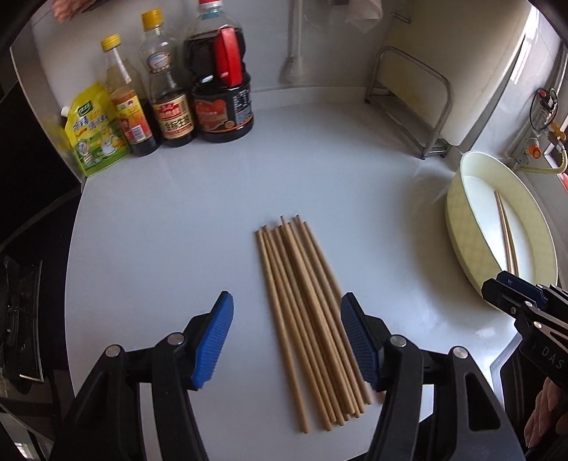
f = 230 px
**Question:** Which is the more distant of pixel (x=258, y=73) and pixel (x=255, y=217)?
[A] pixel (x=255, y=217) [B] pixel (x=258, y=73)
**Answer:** B

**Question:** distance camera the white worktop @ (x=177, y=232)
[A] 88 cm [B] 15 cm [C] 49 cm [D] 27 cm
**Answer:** D

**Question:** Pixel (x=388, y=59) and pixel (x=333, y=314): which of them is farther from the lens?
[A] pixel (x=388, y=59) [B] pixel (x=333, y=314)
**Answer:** A

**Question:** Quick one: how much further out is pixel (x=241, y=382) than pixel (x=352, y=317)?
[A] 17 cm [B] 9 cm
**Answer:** B

